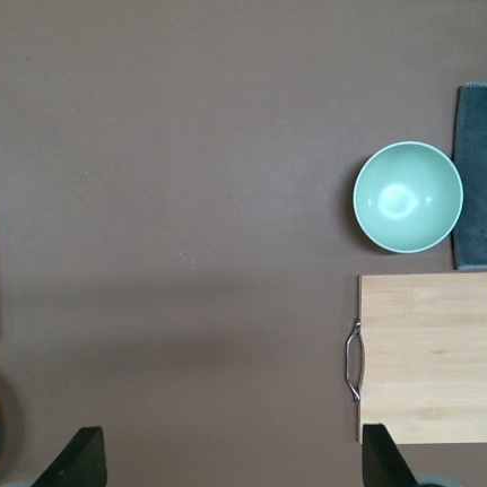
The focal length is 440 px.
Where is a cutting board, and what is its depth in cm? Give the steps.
Location: (450, 364)
Opposite edges: (480, 272), (480, 442)
Apparent span = 442 - 272 = 170 px
Real span ≈ 23.7 cm
Distance = focal length × real span / apparent span = 440 × 23.7 / 170 = 61.3 cm
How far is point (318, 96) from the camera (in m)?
0.564
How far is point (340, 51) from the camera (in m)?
0.558
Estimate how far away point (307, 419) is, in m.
0.610
